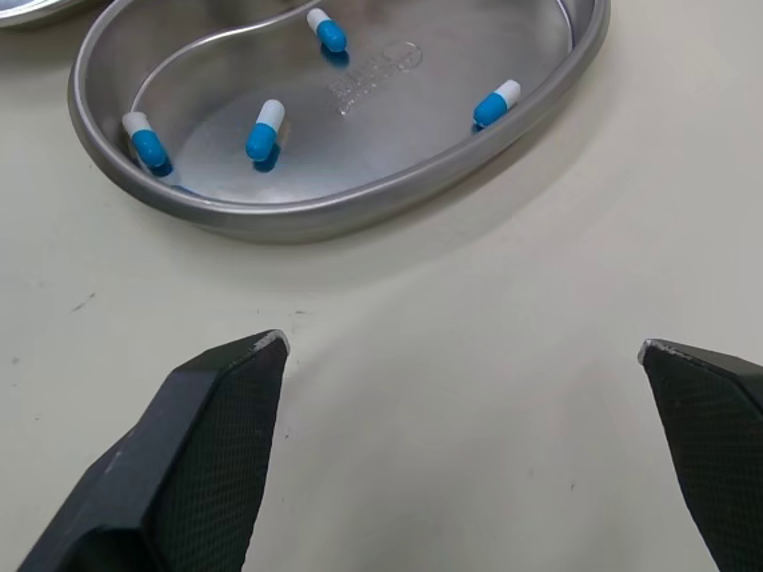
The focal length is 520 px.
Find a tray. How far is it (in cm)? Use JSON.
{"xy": [378, 134], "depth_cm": 17.2}
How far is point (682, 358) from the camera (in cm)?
8.9
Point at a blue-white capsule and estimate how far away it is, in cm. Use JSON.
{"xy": [504, 96], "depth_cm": 16.9}
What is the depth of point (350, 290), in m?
0.149
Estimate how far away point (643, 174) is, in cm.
16.9
